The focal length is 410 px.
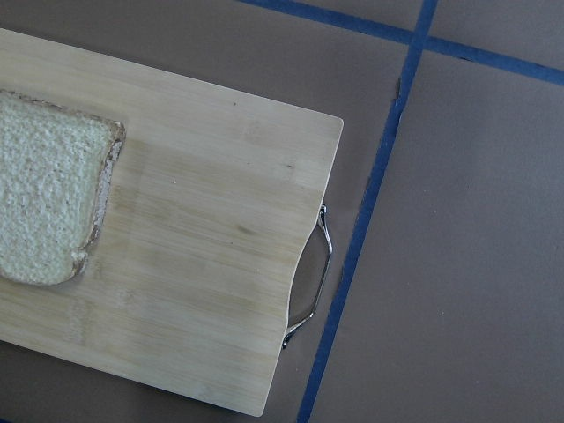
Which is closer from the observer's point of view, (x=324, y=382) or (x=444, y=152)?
(x=444, y=152)

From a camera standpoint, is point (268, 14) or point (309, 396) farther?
point (309, 396)

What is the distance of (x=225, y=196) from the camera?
310 mm

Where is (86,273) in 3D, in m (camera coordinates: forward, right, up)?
(0.320, -0.154, -0.050)

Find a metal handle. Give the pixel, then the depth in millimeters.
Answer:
(323, 276), 322 millimeters

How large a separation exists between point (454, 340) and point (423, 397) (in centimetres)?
5.2

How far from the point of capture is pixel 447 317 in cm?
32.1

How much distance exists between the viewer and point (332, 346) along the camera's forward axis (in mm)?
328

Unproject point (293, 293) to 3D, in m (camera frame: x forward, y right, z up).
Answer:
(0.323, 0.009, -0.066)

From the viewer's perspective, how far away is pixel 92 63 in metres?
0.31

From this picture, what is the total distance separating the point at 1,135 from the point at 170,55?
13.9cm

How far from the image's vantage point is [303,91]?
1.023ft

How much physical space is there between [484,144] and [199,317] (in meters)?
0.26

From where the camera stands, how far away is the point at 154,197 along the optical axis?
1.027 ft

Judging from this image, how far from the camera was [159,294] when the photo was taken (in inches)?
12.51

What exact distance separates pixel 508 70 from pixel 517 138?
5.1 centimetres

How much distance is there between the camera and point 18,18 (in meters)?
0.32

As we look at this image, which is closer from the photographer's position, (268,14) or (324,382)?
(268,14)
